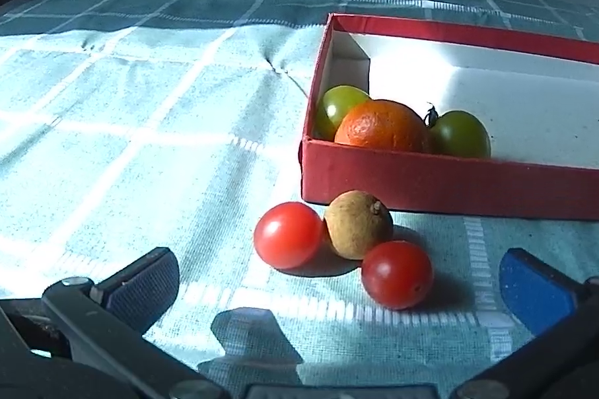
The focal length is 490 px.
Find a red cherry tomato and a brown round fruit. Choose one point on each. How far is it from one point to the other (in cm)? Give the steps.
Red cherry tomato: pixel (395, 269), depth ≈ 16.7 cm
Brown round fruit: pixel (359, 221), depth ≈ 18.6 cm
Offset in the image plane ≈ 1.8 cm
Depth offset = 18.6 - 16.7 = 1.9 cm
Total distance = sqrt(offset in the image plane^2 + depth offset^2) = sqrt(1.8^2 + 1.9^2) = 2.6 cm
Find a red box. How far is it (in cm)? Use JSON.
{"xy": [583, 123], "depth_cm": 31.7}
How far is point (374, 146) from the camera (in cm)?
21.3
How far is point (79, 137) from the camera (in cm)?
25.5
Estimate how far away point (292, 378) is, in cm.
14.4
